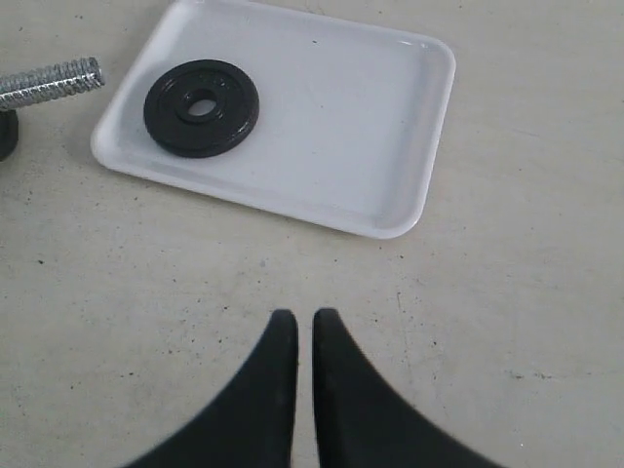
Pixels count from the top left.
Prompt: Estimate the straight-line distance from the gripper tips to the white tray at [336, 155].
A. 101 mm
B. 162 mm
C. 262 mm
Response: C

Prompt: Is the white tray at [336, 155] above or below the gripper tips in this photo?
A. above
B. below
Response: A

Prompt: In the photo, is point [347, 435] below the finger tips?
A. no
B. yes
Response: B

